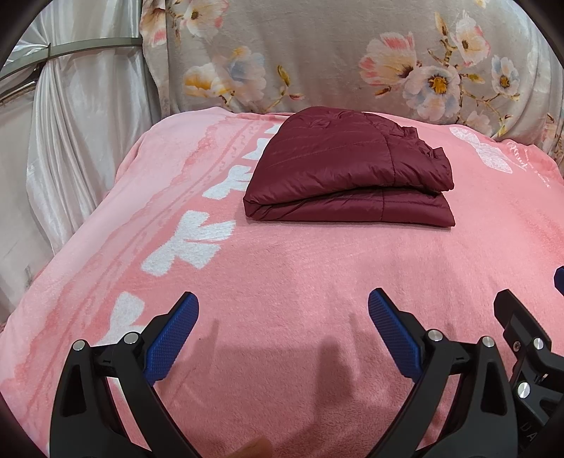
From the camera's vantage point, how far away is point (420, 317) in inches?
5.00

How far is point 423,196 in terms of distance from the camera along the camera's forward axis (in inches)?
7.72

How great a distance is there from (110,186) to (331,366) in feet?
2.04

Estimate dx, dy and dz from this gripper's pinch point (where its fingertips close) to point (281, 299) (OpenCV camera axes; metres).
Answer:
(0.000, 0.021, 0.034)

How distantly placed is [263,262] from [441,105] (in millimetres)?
708

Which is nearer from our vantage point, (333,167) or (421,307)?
(421,307)

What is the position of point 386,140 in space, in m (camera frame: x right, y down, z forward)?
(0.127, -0.108, 0.227)

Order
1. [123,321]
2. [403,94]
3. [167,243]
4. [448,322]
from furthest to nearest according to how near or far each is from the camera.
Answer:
[403,94]
[167,243]
[123,321]
[448,322]

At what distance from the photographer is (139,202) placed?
34.8 cm

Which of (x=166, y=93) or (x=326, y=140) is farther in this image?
(x=166, y=93)

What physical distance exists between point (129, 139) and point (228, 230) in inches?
21.02

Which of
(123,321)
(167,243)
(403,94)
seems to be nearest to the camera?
(123,321)

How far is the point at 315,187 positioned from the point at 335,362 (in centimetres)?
16.0

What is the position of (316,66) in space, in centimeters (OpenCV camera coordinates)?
(9.4, -44.2, 46.3)

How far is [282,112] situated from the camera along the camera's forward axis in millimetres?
607

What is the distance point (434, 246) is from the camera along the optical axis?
0.585 feet

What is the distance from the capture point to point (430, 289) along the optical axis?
0.14m

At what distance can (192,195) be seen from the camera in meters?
0.33

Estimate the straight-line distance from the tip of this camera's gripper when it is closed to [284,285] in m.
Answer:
0.05

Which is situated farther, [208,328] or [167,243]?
[167,243]

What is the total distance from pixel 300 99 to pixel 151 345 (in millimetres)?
668

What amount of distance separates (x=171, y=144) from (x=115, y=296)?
411 mm

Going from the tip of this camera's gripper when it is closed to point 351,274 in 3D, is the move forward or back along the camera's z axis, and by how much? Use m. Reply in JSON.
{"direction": "forward", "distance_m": 0.042}

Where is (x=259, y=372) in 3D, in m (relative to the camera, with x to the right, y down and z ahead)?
(-0.015, 0.094, 0.119)

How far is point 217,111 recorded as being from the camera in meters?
0.59

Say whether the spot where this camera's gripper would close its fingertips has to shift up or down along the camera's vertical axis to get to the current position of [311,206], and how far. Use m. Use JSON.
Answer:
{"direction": "up", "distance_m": 0.058}

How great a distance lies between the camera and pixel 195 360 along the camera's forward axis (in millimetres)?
126
